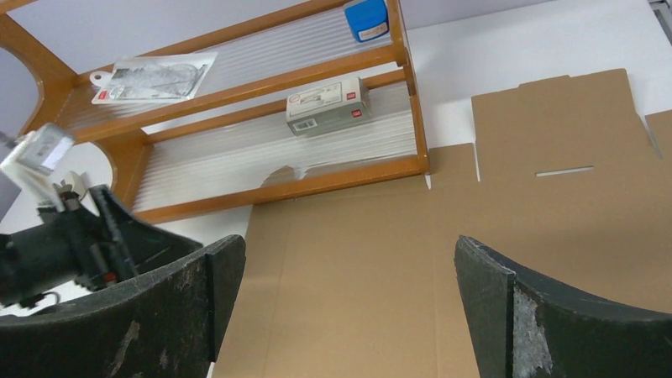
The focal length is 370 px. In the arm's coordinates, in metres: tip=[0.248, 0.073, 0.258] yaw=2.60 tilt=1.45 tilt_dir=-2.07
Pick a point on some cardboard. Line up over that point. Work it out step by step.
Cardboard: pixel (347, 332)
Where the gripper would land: (428, 354)
Error right in the image ≈ -0.082 m
Error up in the image ≈ 0.026 m
Image right, in the arm's axes = (cos(yaw), sin(yaw)) = (cos(2.60), sin(2.60)) = (-0.857, 0.516)
Image up, in the arm's axes = (-sin(yaw), cos(yaw)) = (-0.516, -0.857)
Move = error right · image right + error up · image up = -0.082 · (-0.857, 0.516) + 0.026 · (-0.516, -0.857) = (0.057, -0.065) m
Target = tip + move = (0.248, 0.073) + (0.057, -0.065) = (0.305, 0.008) m
Length of the move = √(0.057² + (-0.065)²) = 0.086 m
Lined up already (within 0.02 m)? 0.086 ≥ 0.02, so no
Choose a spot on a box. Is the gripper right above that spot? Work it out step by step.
Box: pixel (328, 108)
Where the gripper would land: (428, 354)
Error right in the image ≈ -0.101 m
Error up in the image ≈ 0.308 m
Image right, in the arm's axes = (cos(yaw), sin(yaw)) = (cos(2.60), sin(2.60)) = (-0.857, 0.516)
Image up, in the arm's axes = (-sin(yaw), cos(yaw)) = (-0.516, -0.857)
Move = error right · image right + error up · image up = -0.101 · (-0.857, 0.516) + 0.308 · (-0.516, -0.857) = (-0.072, -0.316) m
Target = tip + move = (0.248, 0.073) + (-0.072, -0.316) = (0.176, -0.243) m
Length of the move = √((-0.072)² + (-0.316)²) = 0.324 m
Lined up (within 0.02 m)? 0.324 ≥ 0.02, so no
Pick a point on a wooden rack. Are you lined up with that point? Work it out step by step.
Wooden rack: pixel (107, 125)
Where the gripper would land: (428, 354)
Error right in the image ≈ -0.344 m
Error up in the image ≈ 0.247 m
Image right, in the arm's axes = (cos(yaw), sin(yaw)) = (cos(2.60), sin(2.60)) = (-0.857, 0.516)
Image up, in the arm's axes = (-sin(yaw), cos(yaw)) = (-0.516, -0.857)
Move = error right · image right + error up · image up = -0.344 · (-0.857, 0.516) + 0.247 · (-0.516, -0.857) = (0.167, -0.389) m
Target = tip + move = (0.248, 0.073) + (0.167, -0.389) = (0.415, -0.316) m
Length of the move = √(0.167² + (-0.389)²) = 0.423 m
Lined up (within 0.02 m)? 0.423 ≥ 0.02, so no
